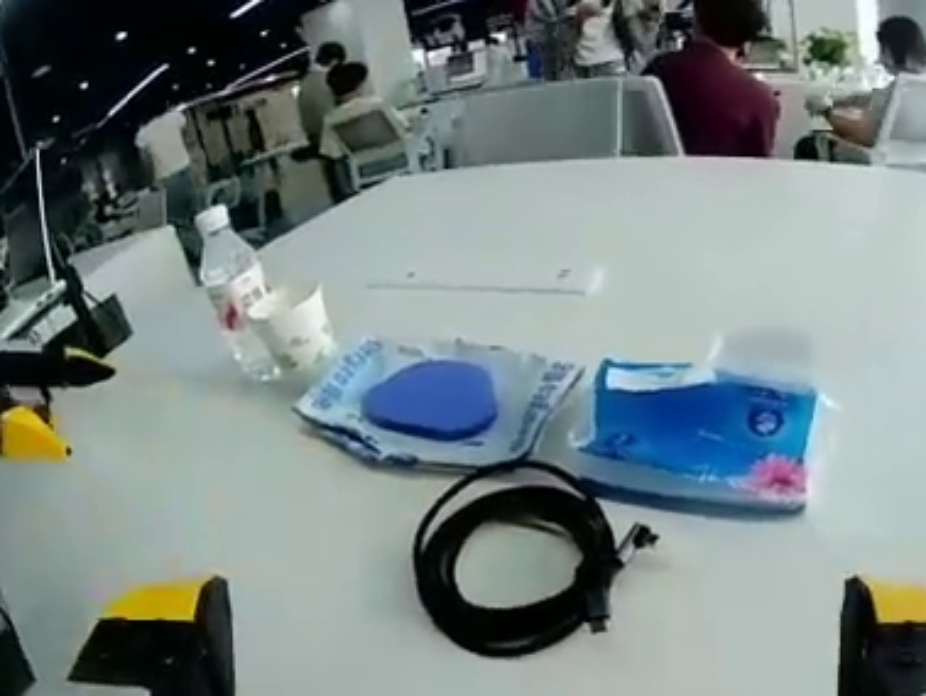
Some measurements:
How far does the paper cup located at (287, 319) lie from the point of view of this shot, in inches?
16.8

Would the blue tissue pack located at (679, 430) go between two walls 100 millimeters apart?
yes

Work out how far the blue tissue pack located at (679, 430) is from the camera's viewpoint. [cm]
29.8

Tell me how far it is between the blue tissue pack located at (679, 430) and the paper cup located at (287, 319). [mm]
337

